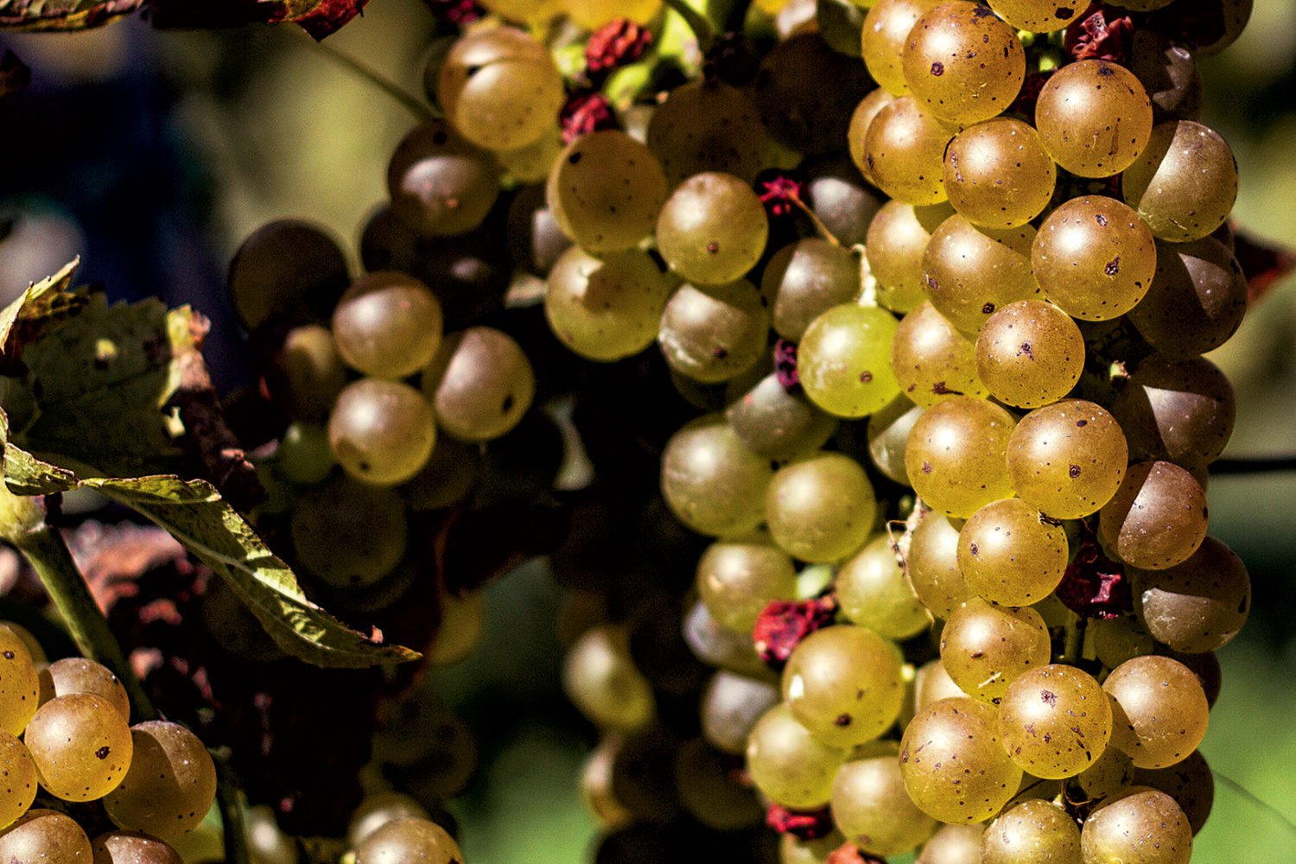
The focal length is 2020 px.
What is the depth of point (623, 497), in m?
0.29
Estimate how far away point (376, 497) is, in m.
0.26
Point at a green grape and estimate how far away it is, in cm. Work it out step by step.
Location: (606, 302)
Endpoints: (544, 306), (669, 295)
Span in the image = √((669 - 544)² + (306 - 295)²) = 125 px
Actual span ≈ 1.6 cm
Distance = focal length · actual span / span in the image = 2020 · 1.6 / 125 = 25.9 cm
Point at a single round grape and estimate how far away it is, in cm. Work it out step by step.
Location: (956, 762)
Endpoints: (933, 703), (981, 820)
Span in the image = √((981 - 933)² + (820 - 703)²) = 126 px
Actual span ≈ 1.3 cm
Distance = focal length · actual span / span in the image = 2020 · 1.3 / 126 = 20.8 cm
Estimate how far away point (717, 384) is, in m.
0.26
